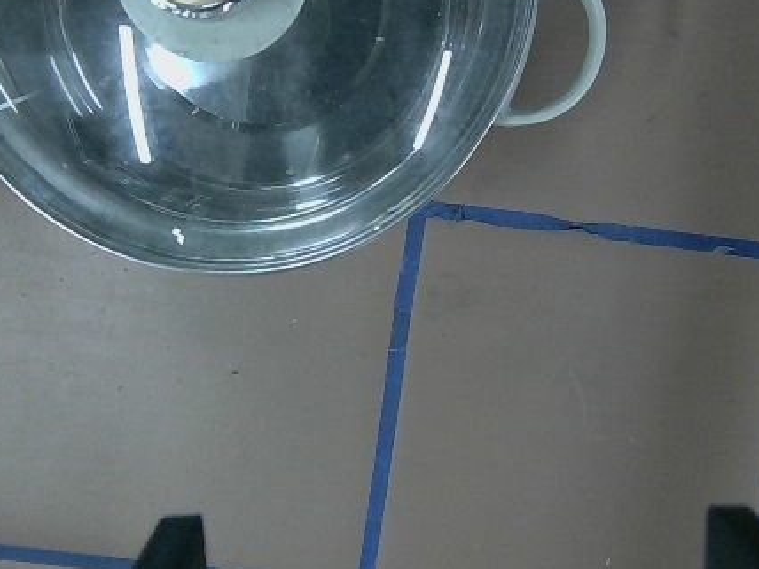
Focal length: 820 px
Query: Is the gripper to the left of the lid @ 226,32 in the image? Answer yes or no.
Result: no
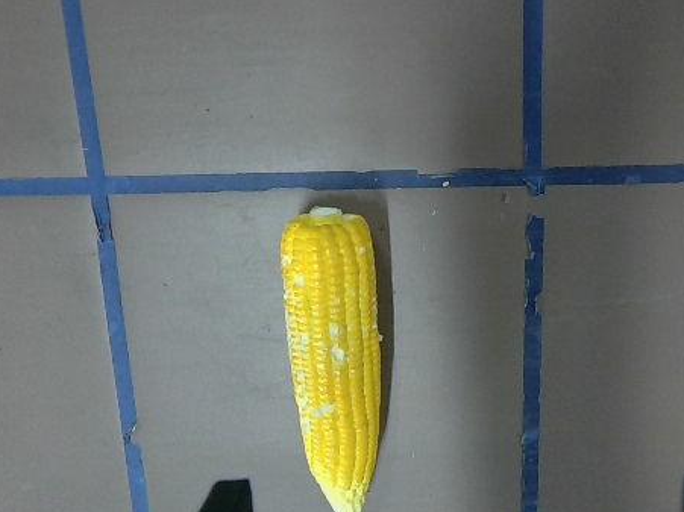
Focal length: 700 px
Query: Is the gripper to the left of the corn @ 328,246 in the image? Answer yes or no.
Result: no
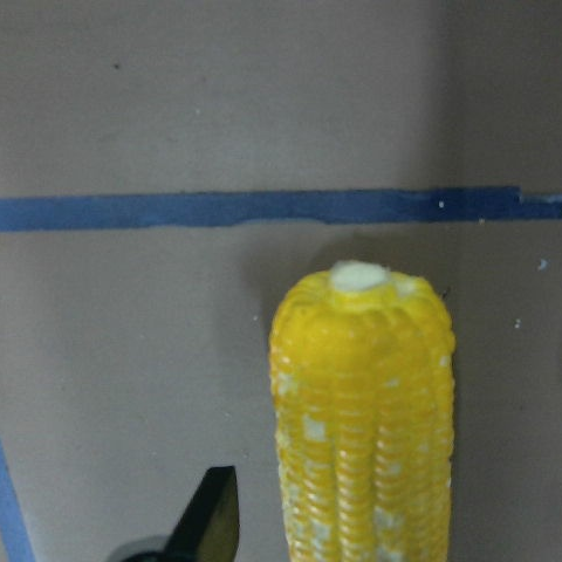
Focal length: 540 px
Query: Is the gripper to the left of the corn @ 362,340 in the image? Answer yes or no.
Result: no
